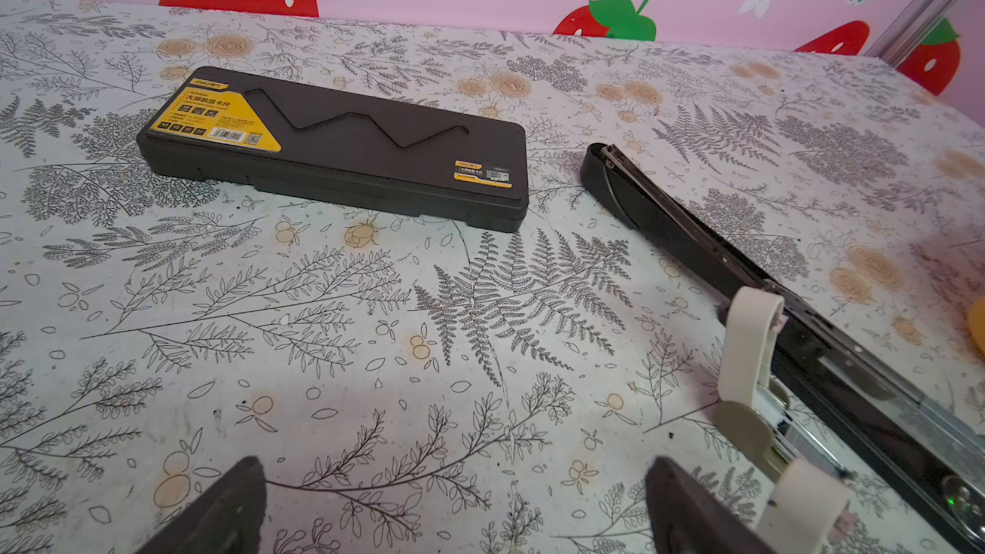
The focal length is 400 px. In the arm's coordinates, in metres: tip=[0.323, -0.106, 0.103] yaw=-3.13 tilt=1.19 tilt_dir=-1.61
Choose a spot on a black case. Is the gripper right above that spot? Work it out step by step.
Black case: pixel (369, 152)
Spot straight below the gripper: (426, 543)
Error right in the picture ~ -0.049 m
Error up in the picture ~ 0.197 m
Picture right, in the arm's axes = (cos(yaw), sin(yaw)) = (cos(-3.13), sin(-3.13)) = (-1.000, -0.012)
Picture up, in the arm's axes = (-sin(yaw), cos(yaw)) = (0.012, -1.000)
Move = error right * picture right + error up * picture up = -0.049 * (-1.000, -0.012) + 0.197 * (0.012, -1.000) = (0.051, -0.196) m
New position = tip + move = (0.323, -0.106) + (0.051, -0.196) = (0.374, -0.302) m
Length of the move = sqrt(0.051**2 + (-0.196)**2) = 0.203 m
Lined up (within 0.02 m)? 0.203 >= 0.02, so no
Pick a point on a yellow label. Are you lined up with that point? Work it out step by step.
Yellow label: pixel (213, 117)
Spot straight below the gripper: (426, 543)
Error right in the picture ~ -0.152 m
Error up in the picture ~ 0.212 m
Picture right, in the arm's axes = (cos(yaw), sin(yaw)) = (cos(-3.13), sin(-3.13)) = (-1.000, -0.012)
Picture up, in the arm's axes = (-sin(yaw), cos(yaw)) = (0.012, -1.000)
Move = error right * picture right + error up * picture up = -0.152 * (-1.000, -0.012) + 0.212 * (0.012, -1.000) = (0.155, -0.210) m
New position = tip + move = (0.323, -0.106) + (0.155, -0.210) = (0.478, -0.316) m
Length of the move = sqrt(0.155**2 + (-0.210)**2) = 0.261 m
Lined up (within 0.02 m)? 0.261 >= 0.02, so no
